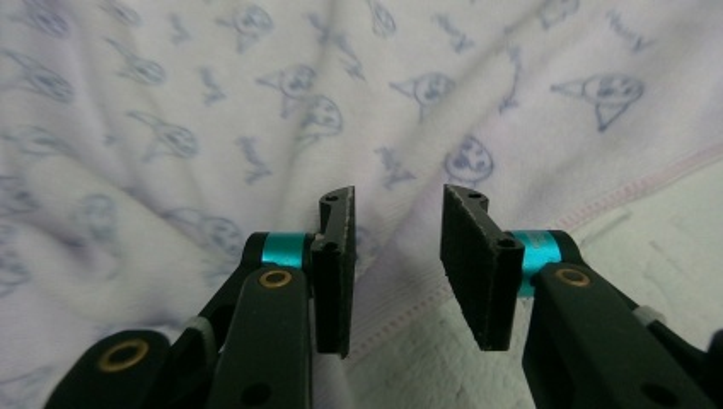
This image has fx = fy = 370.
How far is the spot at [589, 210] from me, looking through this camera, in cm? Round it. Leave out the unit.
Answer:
12
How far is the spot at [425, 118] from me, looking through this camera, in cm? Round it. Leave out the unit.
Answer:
15
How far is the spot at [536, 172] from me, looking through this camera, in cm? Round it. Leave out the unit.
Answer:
13
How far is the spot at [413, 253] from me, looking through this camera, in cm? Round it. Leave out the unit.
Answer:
12
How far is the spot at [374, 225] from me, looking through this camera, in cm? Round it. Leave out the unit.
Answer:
13
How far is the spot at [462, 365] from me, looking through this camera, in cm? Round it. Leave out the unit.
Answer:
11
